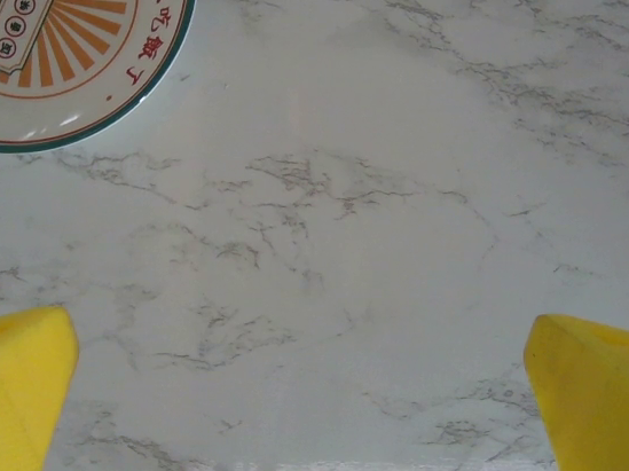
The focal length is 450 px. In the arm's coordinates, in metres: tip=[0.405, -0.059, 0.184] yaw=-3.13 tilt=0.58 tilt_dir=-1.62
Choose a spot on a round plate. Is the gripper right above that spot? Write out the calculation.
Round plate: at (61, 18)
Spot straight below the gripper: (292, 262)
Error right in the image ≈ -0.139 m
Error up in the image ≈ 0.145 m
Image right, in the arm's axes = (cos(yaw), sin(yaw)) = (cos(-3.13), sin(-3.13)) = (-1.000, -0.012)
Image up, in the arm's axes = (-sin(yaw), cos(yaw)) = (0.012, -1.000)
Move = error right × image right + error up × image up = -0.139 × (-1.000, -0.012) + 0.145 × (0.012, -1.000) = (0.141, -0.143) m
Goal = tip + move = (0.405, -0.059) + (0.141, -0.143) = (0.546, -0.202) m
Distance to move = √(0.141² + (-0.143)²) = 0.201 m
Lined up (within 0.02 m)? 0.201 ≥ 0.02, so no
